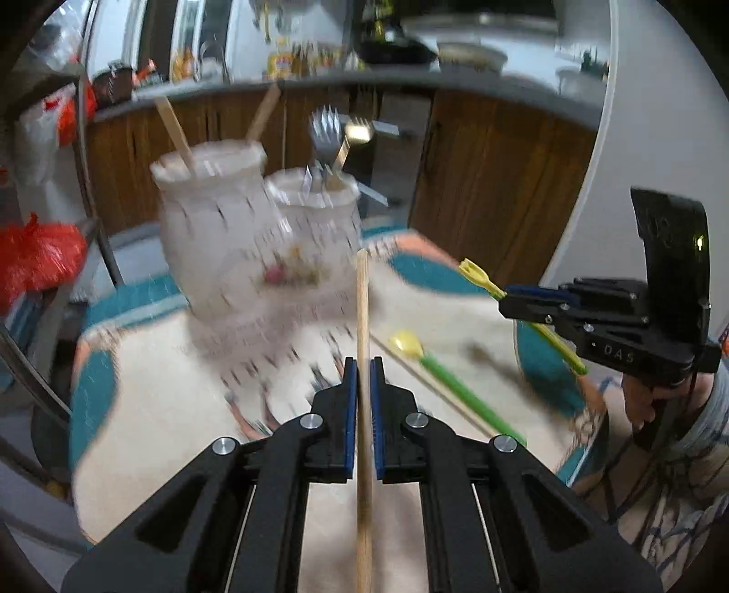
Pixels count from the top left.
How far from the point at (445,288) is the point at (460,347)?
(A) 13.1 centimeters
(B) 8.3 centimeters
(B)
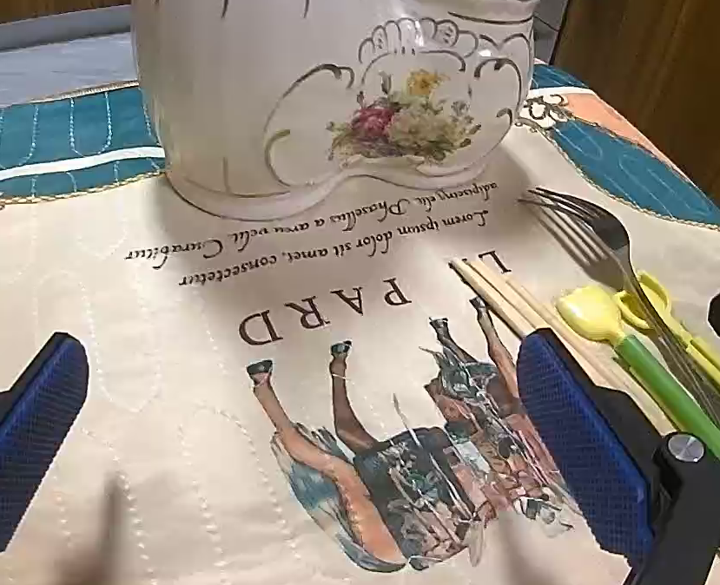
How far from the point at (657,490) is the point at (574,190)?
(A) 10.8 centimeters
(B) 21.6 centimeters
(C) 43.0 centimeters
(B)
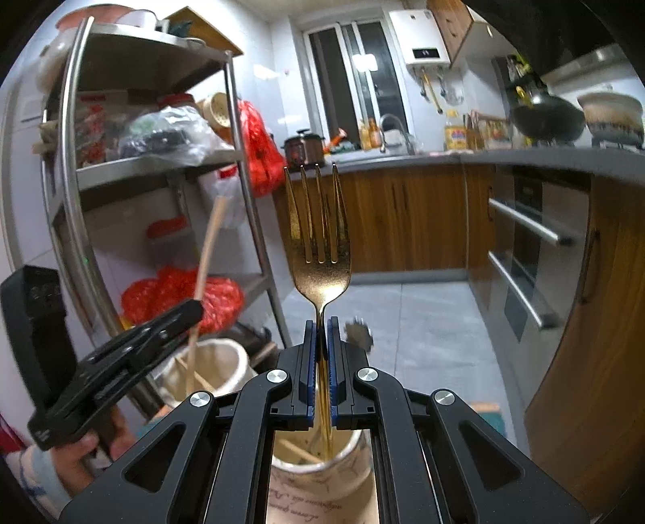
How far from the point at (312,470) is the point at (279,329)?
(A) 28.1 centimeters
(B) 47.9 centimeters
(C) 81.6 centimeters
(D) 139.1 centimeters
(C)
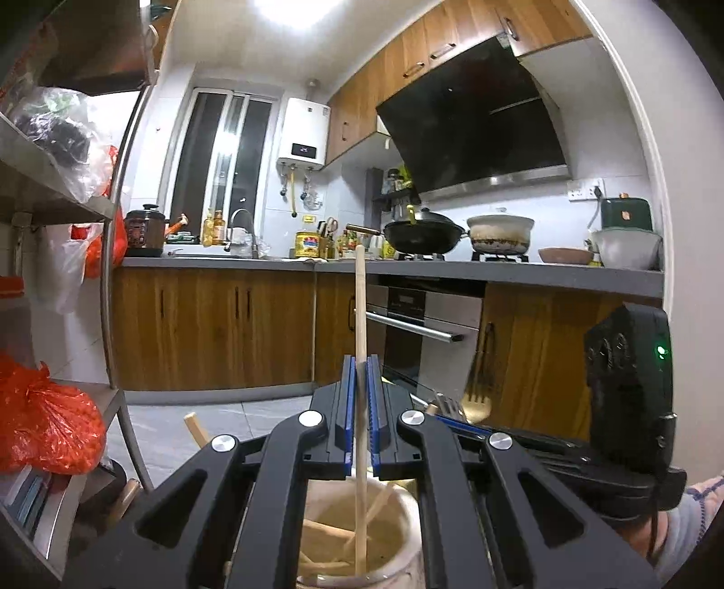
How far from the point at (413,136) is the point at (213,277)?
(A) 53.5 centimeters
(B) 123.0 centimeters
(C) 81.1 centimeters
(B)
